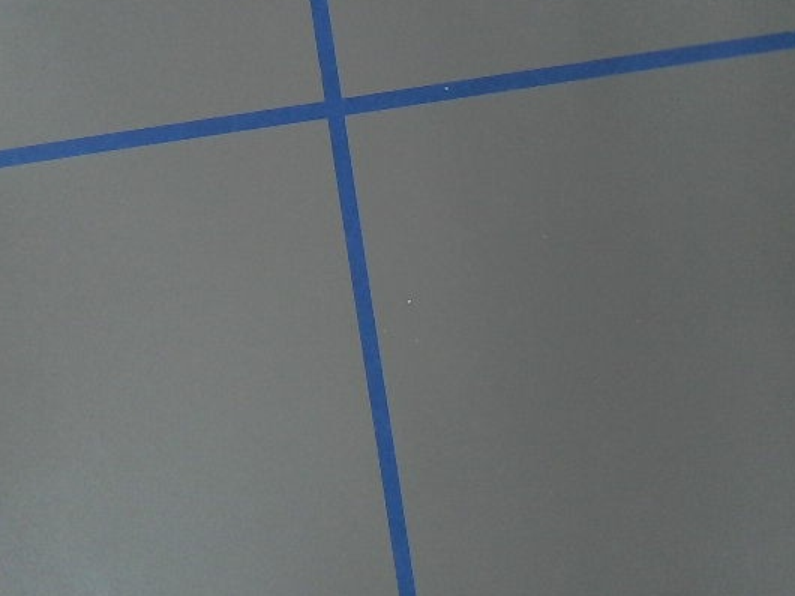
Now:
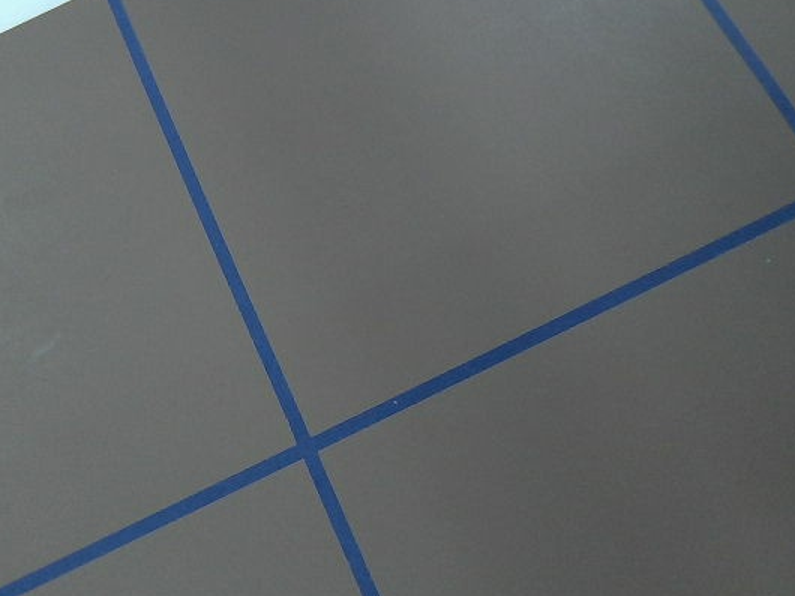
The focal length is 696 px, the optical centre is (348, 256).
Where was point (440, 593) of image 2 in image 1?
[430, 292]
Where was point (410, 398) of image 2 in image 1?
[464, 89]
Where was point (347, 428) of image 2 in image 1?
[385, 100]
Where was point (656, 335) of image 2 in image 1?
[750, 103]
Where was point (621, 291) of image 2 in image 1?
[734, 44]
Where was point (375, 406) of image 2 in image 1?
[423, 86]
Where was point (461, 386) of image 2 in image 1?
[523, 93]
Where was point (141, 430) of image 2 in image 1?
[155, 32]
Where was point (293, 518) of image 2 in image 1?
[300, 176]
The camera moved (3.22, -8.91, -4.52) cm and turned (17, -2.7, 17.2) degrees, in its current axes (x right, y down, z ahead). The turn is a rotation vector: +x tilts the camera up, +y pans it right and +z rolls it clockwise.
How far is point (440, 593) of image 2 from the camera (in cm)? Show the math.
Same point in image 1: (430, 292)
Lens distortion: small
With the camera's turn undone = (430, 292) rotated by (-17, 2.7, -17.2) degrees = (508, 473)
Disparity in y = 473 - 593 = -120 px
Pixels from centre = 473 - 256 = 217 px
Depth = (focal length * move down - pixels from centre * move ahead) / disparity = (696 * (-8.91) - 217 * (-4.52)) / (-120) = (-6201.36 - (-980.84)) / (-120) = -5220.52 / (-120) = 43.5 cm
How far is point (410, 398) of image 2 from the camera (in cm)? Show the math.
Same point in image 1: (464, 89)
Lens distortion: small
With the camera's turn undone = (464, 89) rotated by (-17, 2.7, -17.2) degrees = (470, 264)
Disparity in y = 264 - 398 = -134 px
Pixels from centre = 264 - 256 = 8 px
Depth = (focal length * move down - pixels from centre * move ahead) / disparity = (696 * (-8.91) - 8 * (-4.52)) / (-134) = (-6201.36 - (-36.16)) / (-134) = -6165.2 / (-134) = 46.0 cm
